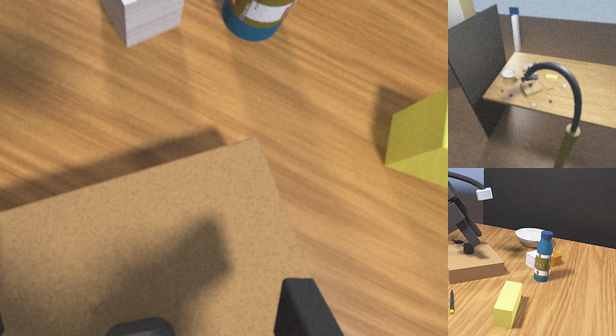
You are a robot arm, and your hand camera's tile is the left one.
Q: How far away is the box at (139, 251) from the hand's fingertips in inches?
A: Around 1.7 inches to the box at (139, 251).
